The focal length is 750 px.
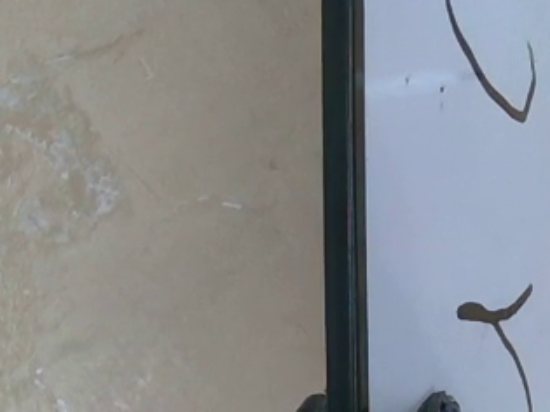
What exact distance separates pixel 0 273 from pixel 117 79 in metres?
0.10

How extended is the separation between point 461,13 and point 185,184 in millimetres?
223

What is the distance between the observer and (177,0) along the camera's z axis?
1.224ft

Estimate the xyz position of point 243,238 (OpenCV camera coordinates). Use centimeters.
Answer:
(-1.3, 1.6, 36.4)

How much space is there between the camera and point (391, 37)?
13.5 cm

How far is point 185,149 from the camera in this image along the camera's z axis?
0.37 metres

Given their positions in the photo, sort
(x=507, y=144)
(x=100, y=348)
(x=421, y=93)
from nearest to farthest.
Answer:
(x=421, y=93) → (x=507, y=144) → (x=100, y=348)

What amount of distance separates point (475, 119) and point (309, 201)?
20.5cm

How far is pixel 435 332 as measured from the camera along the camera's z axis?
14.4 cm

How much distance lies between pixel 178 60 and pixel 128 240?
0.09 meters

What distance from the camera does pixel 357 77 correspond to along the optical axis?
12.5 centimetres

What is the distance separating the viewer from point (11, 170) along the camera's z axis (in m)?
0.36

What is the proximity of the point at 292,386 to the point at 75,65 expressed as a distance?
17.7 cm

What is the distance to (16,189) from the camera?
0.36 m

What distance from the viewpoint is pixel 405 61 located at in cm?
13.9

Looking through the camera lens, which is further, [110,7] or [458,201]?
[110,7]

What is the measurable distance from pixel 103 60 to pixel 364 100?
10.37 inches

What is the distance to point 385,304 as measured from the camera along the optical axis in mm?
128

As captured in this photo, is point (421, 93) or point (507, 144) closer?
point (421, 93)

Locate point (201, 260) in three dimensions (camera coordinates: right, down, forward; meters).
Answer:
(-0.032, 0.026, 0.363)

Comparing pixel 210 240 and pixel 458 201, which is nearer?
pixel 458 201

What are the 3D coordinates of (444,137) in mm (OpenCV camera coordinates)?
(34, -14, 151)

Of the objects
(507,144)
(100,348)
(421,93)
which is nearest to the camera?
(421,93)
